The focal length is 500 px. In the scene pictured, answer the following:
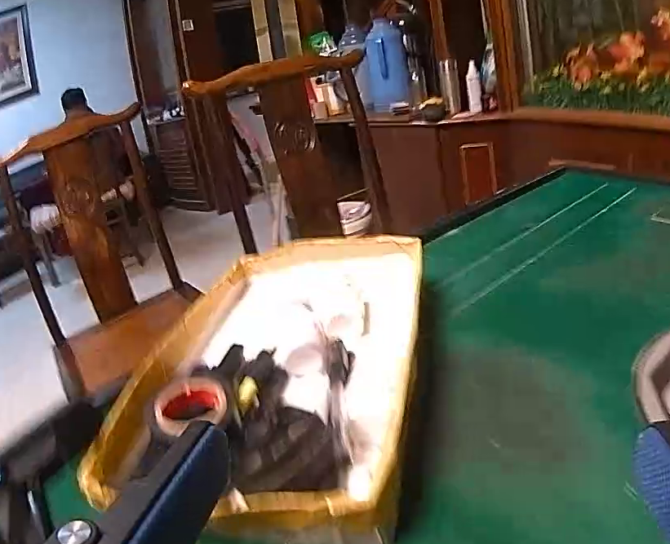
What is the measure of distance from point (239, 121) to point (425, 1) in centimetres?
275.9

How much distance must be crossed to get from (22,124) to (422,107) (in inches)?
172.21

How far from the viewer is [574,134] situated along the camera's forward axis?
4.332 feet

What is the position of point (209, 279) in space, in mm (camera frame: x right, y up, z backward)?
(-709, -39, -2762)

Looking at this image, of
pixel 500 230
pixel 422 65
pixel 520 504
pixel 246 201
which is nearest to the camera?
pixel 520 504

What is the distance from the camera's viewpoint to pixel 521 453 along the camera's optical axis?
0.257m

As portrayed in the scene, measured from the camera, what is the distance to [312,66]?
1164 millimetres

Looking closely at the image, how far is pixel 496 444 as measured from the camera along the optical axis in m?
0.269

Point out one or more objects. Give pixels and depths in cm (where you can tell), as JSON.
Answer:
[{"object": "tape roll", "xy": [188, 409]}, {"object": "box", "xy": [403, 364], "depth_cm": 27.8}]

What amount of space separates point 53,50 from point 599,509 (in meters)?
5.547

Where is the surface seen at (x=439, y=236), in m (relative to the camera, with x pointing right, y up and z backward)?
(0.121, 0.041, -0.577)

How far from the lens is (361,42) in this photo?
181.2cm

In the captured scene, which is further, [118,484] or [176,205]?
[176,205]

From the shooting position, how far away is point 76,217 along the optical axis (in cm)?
116.6

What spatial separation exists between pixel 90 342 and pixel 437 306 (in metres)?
0.992

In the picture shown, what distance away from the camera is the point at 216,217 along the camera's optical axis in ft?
12.869

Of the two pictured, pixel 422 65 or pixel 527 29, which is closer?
pixel 527 29

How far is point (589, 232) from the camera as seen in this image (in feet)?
1.665
